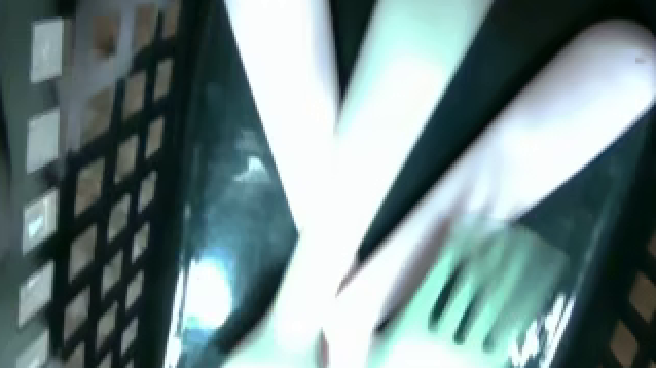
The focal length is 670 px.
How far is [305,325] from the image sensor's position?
16.2 cm

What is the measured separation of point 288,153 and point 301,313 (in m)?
0.04

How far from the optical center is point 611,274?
6.05 inches

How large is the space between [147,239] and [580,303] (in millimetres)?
102

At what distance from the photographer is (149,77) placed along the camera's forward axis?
12.5 centimetres

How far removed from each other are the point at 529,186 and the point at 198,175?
7.6 cm

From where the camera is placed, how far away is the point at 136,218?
0.448 feet

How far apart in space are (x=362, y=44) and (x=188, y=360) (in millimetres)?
95

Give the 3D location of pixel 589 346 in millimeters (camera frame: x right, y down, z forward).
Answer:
(61, 38, 157)

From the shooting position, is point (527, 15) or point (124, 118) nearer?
point (124, 118)

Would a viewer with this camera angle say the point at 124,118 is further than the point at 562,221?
No

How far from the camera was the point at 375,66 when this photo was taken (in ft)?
0.45

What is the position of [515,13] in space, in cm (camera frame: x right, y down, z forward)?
(3.9, -3.6, 14.2)

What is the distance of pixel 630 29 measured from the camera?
0.450ft

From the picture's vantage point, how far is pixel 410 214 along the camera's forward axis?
155mm

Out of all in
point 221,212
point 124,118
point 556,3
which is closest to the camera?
point 124,118

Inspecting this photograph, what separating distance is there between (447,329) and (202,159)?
70mm

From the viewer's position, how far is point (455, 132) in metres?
0.15

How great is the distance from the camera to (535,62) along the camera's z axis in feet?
0.48

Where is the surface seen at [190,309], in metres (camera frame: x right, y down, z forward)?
(-0.036, 0.032, 0.170)

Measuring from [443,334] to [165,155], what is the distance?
7.7 cm

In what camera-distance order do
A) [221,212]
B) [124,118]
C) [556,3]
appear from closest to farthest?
[124,118] < [556,3] < [221,212]
